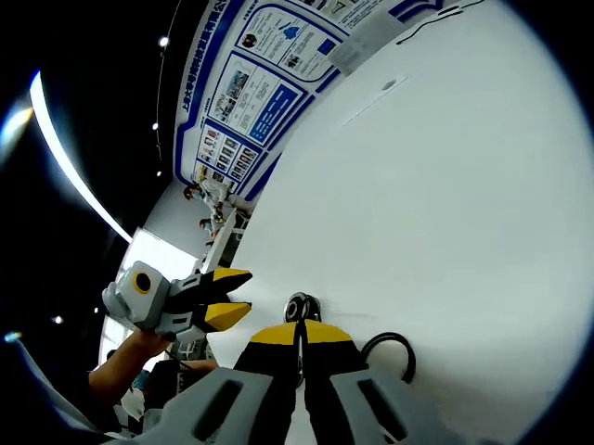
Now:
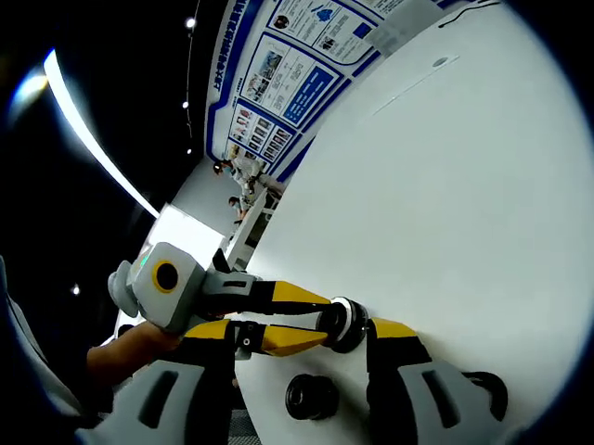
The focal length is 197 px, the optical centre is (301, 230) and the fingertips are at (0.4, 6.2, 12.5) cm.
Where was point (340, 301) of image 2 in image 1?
[299, 296]
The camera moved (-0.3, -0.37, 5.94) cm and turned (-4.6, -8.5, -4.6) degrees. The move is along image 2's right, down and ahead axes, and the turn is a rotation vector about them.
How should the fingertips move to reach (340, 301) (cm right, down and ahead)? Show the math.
In image 1: (299, 296)
Lens distortion: too large to triangulate
Depth by eye ≈ 13.9 cm
Right of the camera ≈ 2.9 cm
Down from the camera ≈ 5.4 cm
Offset = (right, down, depth) - fingertips = (2.9, 5.4, 13.9) - (0.4, 6.2, 12.5) = (2.5, -0.8, 1.4) cm
If I closed now, would that point be between the fingertips? maybe
